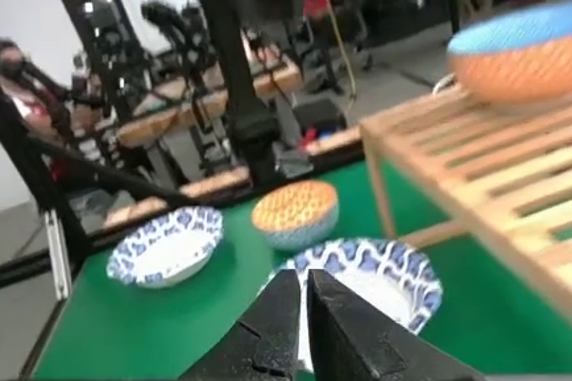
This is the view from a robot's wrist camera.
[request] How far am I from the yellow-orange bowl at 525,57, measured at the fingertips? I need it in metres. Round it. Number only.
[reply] 0.29
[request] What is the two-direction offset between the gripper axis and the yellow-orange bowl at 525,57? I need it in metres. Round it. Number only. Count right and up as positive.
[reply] 0.17, 0.06
